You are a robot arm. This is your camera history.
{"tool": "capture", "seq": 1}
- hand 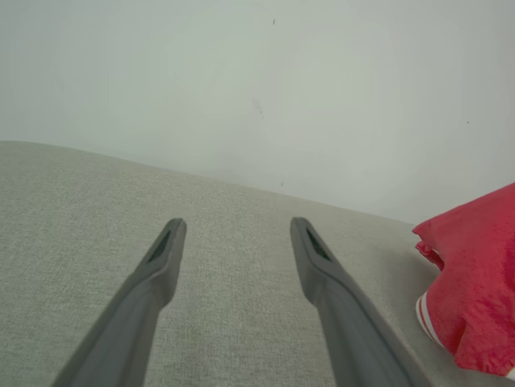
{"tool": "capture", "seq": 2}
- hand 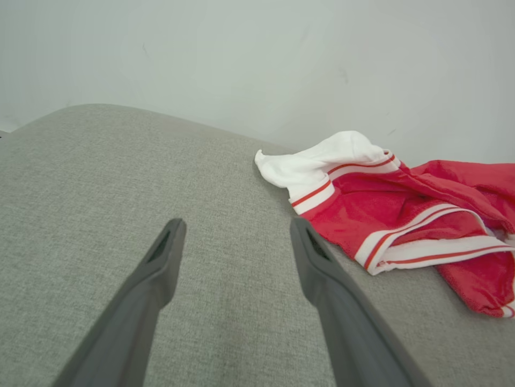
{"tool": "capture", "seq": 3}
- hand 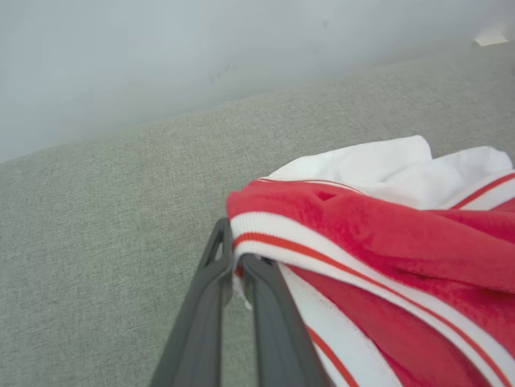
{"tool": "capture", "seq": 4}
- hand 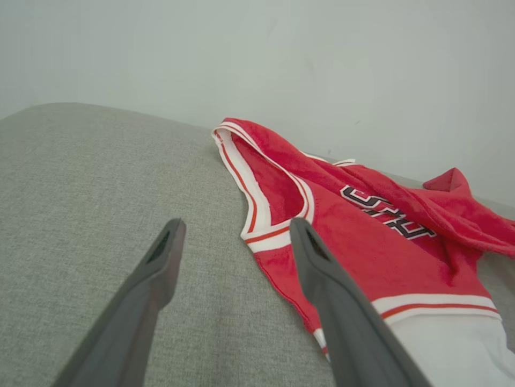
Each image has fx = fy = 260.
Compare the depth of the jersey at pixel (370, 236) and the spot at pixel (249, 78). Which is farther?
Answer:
The spot at pixel (249, 78).
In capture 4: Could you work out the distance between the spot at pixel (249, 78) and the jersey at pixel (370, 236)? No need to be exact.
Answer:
46 cm.
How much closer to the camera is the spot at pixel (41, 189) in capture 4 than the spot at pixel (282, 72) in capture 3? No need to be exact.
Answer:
28 cm.
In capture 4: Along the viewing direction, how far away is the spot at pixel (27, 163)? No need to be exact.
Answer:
21 cm.
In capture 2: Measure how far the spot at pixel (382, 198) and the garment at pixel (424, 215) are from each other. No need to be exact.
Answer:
4 cm.
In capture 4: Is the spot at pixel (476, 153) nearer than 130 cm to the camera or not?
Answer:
Yes.
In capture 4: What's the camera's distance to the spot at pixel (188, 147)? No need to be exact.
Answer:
30 cm.
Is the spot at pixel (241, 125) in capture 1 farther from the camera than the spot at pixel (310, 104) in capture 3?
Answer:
Yes.
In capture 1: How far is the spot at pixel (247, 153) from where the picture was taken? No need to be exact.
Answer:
64 cm.
